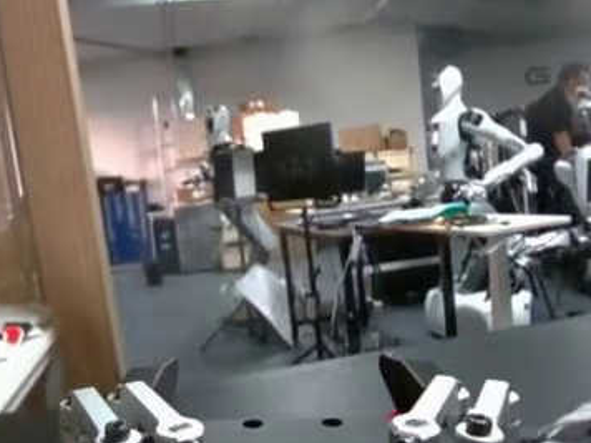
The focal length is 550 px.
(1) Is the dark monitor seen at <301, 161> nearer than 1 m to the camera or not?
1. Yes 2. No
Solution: 2
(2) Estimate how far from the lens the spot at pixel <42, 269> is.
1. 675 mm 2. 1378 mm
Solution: 2
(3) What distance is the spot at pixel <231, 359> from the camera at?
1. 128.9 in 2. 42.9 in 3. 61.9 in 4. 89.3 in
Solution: 1
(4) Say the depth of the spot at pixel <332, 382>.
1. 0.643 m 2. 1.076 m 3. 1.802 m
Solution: 1
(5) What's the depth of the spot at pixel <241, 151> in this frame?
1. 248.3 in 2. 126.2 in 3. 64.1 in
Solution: 2
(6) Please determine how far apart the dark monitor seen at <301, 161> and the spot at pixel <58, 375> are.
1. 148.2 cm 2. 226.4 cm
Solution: 1
